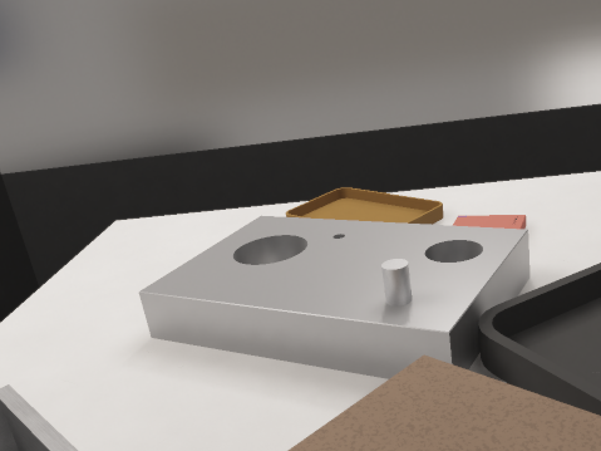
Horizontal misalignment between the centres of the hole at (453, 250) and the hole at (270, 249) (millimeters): 124
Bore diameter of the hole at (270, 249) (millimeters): 50
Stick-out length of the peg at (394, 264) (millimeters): 21
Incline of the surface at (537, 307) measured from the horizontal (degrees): 90
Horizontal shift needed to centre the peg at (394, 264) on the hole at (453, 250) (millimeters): 68
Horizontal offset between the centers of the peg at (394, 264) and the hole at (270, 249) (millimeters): 128
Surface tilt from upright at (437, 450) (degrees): 90
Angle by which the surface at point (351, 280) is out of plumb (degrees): 90
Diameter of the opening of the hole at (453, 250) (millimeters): 35
